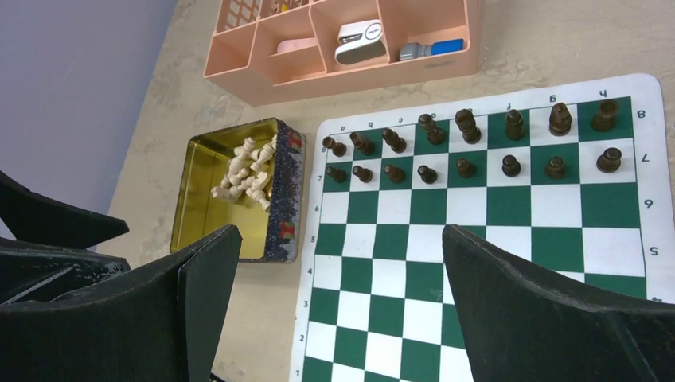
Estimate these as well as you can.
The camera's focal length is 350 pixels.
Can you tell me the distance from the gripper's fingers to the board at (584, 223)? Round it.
Around 24cm

